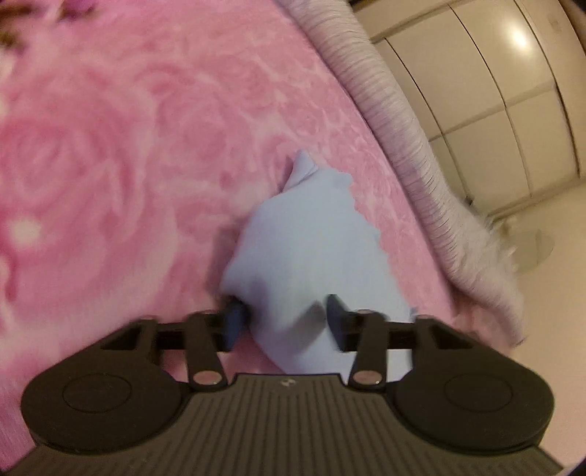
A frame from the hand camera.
The depth gap between the surface at (145, 249) and the farther surface at (204, 157) is 5.4 cm.
The estimated depth of the surface at (226, 177) from the camera is 18.3 cm.
Of the surface at (115, 37) and the surface at (475, 162), the camera is farther from the surface at (475, 162).
The estimated depth of the surface at (140, 206) from the camera is 12.2 cm.
